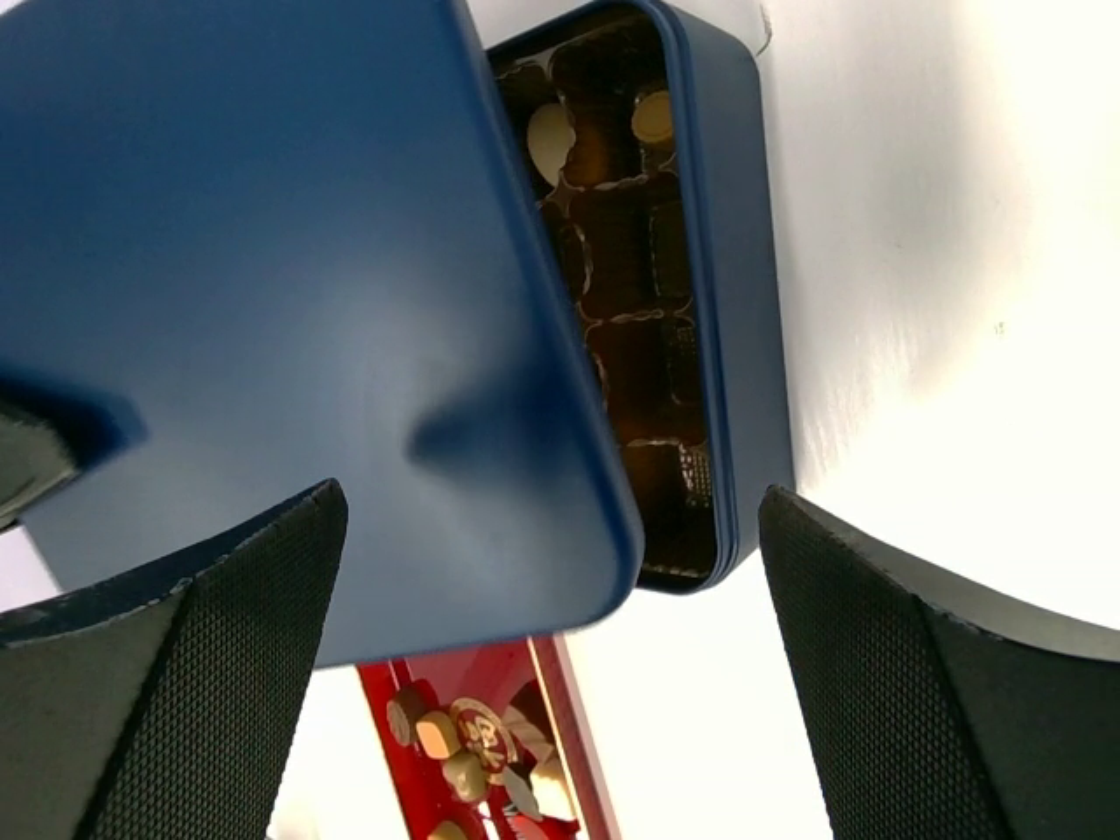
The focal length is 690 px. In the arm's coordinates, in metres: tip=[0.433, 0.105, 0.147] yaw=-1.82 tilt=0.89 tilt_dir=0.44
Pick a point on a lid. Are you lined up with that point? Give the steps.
Lid: at (277, 263)
Where the gripper would land if lowered vertically: (559, 497)
Gap right in the picture ≈ -0.061 m
Gap up in the picture ≈ 0.050 m
Picture right, in the arm's axes = (cos(yaw), sin(yaw)) = (cos(-1.82), sin(-1.82)) = (-0.247, -0.969)
Picture up, in the arm's axes = (-sin(yaw), cos(yaw)) = (0.969, -0.247)
Move = gap right × picture right + gap up × picture up = -0.061 × (-0.247, -0.969) + 0.050 × (0.969, -0.247) = (0.064, 0.047) m
Target = tip + move = (0.433, 0.105) + (0.064, 0.047) = (0.497, 0.152) m
Length of the move = √(0.064² + 0.047²) = 0.079 m
Lined up (within 0.02 m)? 0.079 ≥ 0.02, so no
